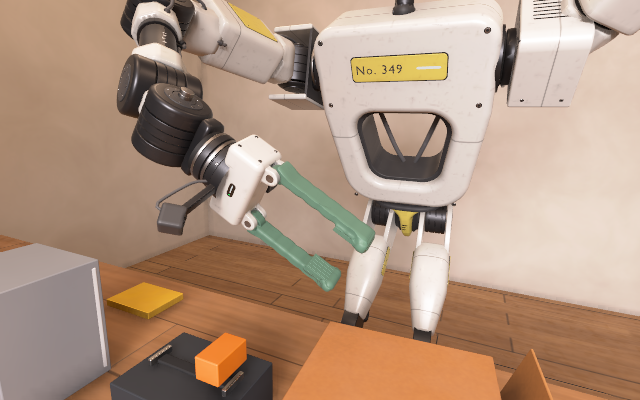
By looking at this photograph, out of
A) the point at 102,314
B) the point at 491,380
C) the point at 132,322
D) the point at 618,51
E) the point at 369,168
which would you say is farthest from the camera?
the point at 618,51

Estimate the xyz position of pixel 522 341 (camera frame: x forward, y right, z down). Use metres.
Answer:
(1.870, 1.098, 0.767)

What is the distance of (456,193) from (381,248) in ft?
0.920

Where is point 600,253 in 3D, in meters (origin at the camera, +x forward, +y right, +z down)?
(2.179, 1.772, 0.338)

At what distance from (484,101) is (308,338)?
60.6 cm

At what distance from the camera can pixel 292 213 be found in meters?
3.057

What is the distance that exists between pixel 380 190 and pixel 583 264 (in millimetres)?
2000

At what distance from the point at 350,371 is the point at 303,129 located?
2645mm

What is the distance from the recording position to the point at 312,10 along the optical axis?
2648 mm

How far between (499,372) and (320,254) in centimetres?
249.7

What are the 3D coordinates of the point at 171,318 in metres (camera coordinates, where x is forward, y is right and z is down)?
(0.671, -0.289, 0.230)

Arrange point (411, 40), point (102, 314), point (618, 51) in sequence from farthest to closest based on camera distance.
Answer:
point (618, 51)
point (411, 40)
point (102, 314)

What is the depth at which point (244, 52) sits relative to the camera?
74.6cm

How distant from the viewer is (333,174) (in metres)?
2.827

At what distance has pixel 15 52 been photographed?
1907 mm

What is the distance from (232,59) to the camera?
744 millimetres

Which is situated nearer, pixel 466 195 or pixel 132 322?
pixel 132 322

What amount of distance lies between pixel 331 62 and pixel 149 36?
16.54 inches

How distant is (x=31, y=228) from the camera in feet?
6.789

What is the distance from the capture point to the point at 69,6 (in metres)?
2.126

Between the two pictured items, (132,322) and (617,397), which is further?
(617,397)

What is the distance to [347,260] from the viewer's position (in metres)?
2.919

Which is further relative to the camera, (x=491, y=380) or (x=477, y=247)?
(x=477, y=247)
